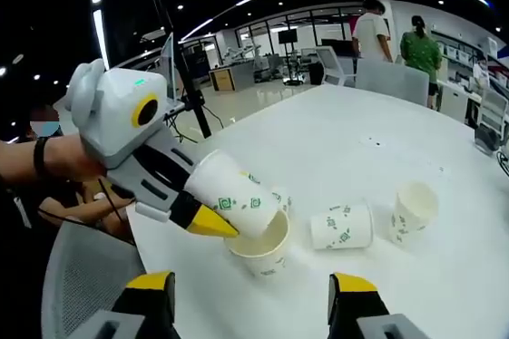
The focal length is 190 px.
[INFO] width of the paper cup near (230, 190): 4.7 cm
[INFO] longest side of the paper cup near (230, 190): 8.3 cm
